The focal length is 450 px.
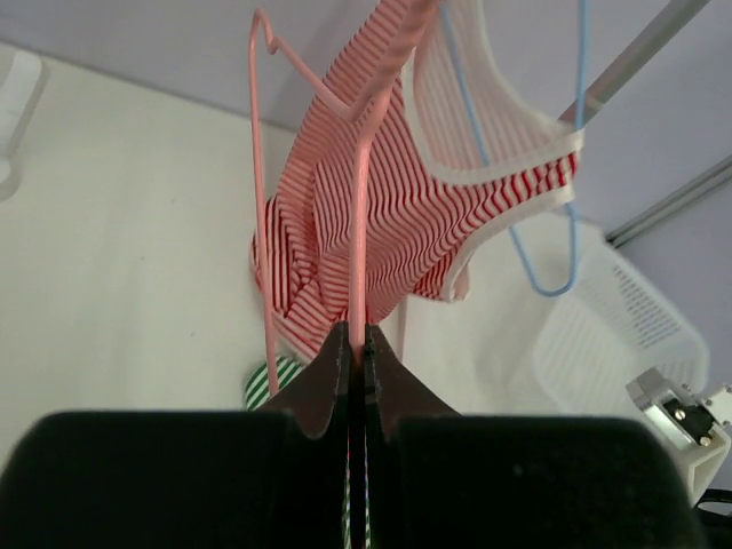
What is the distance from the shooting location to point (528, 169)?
318 millimetres

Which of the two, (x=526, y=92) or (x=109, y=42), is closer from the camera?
(x=109, y=42)

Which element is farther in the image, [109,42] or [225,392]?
[109,42]

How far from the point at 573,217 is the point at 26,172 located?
2.965 ft

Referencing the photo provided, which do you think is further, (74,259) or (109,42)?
(109,42)

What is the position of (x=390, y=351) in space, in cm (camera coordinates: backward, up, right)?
(-11.7, -1.9, 0.6)

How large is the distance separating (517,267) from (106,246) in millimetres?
623

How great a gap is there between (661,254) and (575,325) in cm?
31.8

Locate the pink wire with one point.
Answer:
[361,206]

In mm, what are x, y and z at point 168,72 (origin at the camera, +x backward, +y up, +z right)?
(-609, 284, -275)

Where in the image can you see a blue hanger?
(548, 228)

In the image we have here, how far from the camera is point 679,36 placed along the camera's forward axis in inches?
23.36

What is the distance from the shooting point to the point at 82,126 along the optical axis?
55.5 centimetres

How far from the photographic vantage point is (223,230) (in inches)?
22.40

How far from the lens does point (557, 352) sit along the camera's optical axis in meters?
0.709

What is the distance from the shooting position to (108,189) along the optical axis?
529 mm

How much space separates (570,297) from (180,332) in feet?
2.109

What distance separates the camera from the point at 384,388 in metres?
0.091

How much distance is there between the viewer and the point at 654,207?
0.915m
